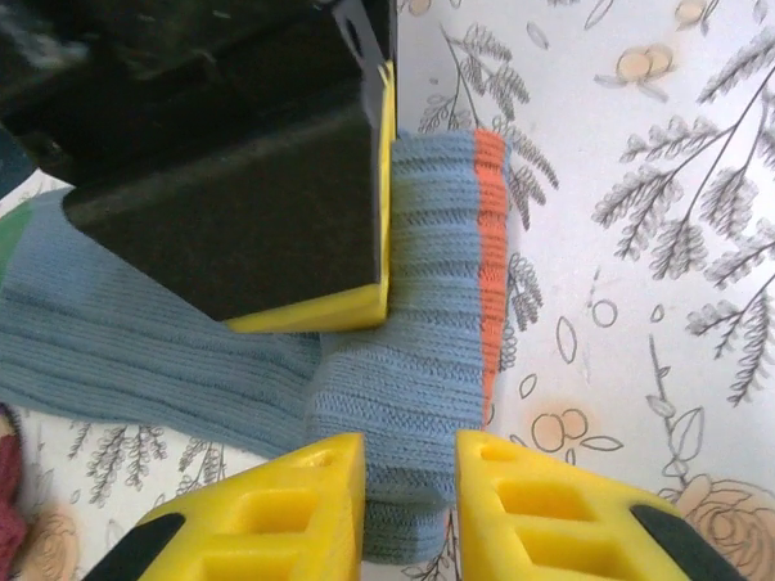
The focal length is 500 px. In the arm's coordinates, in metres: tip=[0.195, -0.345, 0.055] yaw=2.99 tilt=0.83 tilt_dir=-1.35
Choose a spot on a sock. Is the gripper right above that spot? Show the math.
Sock: pixel (88, 342)
Going straight down, the gripper lands at: (423, 454)
Offset right in the image ≈ -0.121 m
Offset up in the image ≈ 0.034 m
Image right, in the arm's axes = (cos(yaw), sin(yaw)) = (cos(2.99), sin(2.99)) = (-0.989, 0.151)
Image up, in the arm's axes = (-sin(yaw), cos(yaw)) = (-0.151, -0.989)
Move = offset right × image right + offset up × image up = -0.121 × (-0.989, 0.151) + 0.034 × (-0.151, -0.989) = (0.115, -0.052) m
New position = tip + move = (0.195, -0.345) + (0.115, -0.052) = (0.310, -0.397) m
Distance to move = √(0.115² + (-0.052)²) = 0.126 m
Lined up (within 0.02 m)? 0.126 ≥ 0.02, so no
